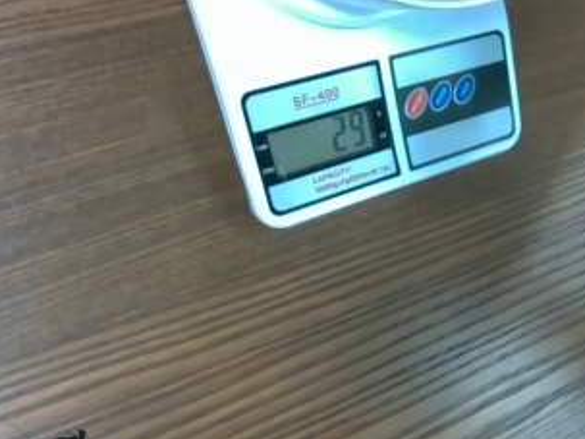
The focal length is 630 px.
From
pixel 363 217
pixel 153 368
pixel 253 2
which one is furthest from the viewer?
pixel 363 217

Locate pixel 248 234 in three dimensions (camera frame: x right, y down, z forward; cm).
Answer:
(-2.0, 0.8, 30.0)

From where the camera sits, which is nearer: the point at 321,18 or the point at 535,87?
the point at 321,18

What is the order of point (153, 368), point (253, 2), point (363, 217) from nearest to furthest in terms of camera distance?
point (253, 2) < point (153, 368) < point (363, 217)

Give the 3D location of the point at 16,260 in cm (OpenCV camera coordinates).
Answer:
(-11.0, 1.7, 27.3)

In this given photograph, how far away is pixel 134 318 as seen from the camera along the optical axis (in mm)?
288

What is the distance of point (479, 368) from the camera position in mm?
346

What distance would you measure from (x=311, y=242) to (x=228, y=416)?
9.2 centimetres

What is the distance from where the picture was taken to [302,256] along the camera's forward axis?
1.013 feet

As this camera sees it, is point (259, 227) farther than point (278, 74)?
Yes

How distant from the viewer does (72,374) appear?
0.924 feet

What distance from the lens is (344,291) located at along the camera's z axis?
31.7cm

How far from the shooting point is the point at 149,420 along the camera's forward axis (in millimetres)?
292

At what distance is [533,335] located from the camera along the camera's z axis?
35.6 centimetres

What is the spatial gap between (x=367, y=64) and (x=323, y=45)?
23mm

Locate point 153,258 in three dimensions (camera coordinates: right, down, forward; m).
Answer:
(-0.060, 0.017, 0.288)

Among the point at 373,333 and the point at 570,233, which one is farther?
the point at 570,233

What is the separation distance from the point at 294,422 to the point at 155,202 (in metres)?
0.127

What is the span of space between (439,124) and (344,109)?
5.2 centimetres

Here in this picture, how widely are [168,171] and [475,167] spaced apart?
0.527ft

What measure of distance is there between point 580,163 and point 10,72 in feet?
0.970

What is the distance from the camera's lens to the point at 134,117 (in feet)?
0.928

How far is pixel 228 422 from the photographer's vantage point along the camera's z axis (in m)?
0.303
